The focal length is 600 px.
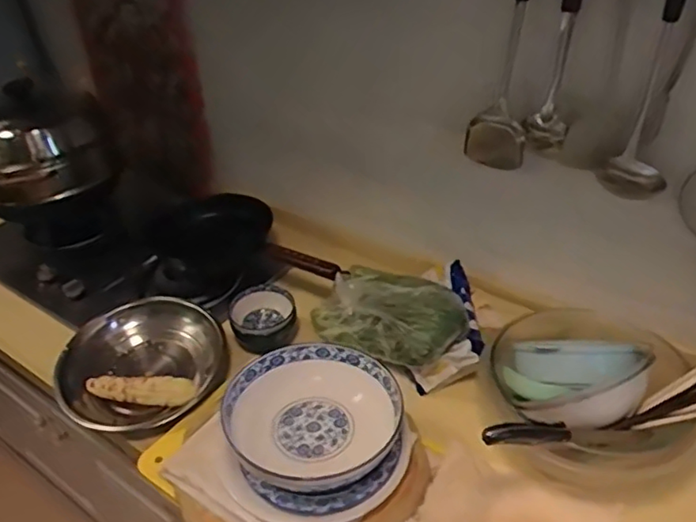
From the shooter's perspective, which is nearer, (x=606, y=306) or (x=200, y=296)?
(x=606, y=306)

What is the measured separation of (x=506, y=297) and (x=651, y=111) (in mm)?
422

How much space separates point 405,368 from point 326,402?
0.191m

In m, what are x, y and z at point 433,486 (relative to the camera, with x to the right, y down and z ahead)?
(0.111, 0.293, 0.786)

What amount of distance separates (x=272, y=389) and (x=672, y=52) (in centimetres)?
66.7

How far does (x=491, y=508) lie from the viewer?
76.2 cm

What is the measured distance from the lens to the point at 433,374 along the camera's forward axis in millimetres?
936

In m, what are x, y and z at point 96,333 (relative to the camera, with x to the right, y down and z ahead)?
(-0.420, 0.121, 1.008)

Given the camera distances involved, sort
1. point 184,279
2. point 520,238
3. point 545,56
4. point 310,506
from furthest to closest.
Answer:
1. point 184,279
2. point 520,238
3. point 545,56
4. point 310,506

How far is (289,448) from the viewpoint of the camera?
2.527ft

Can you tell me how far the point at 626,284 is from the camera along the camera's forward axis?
1007mm

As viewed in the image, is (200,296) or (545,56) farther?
(200,296)

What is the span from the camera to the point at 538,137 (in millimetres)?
890

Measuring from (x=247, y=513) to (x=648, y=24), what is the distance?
770 mm

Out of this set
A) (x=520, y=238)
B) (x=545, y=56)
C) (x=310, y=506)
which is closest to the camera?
(x=310, y=506)

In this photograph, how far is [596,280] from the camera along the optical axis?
1.023 meters

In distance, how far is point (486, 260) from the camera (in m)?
1.087

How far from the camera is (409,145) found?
1.636 meters

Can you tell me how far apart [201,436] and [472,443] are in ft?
1.265

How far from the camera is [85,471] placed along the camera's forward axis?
1306mm

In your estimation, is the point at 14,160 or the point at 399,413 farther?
the point at 14,160

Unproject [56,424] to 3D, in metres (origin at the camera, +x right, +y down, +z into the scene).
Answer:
(-0.595, 0.333, 1.233)

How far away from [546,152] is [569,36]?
0.594ft
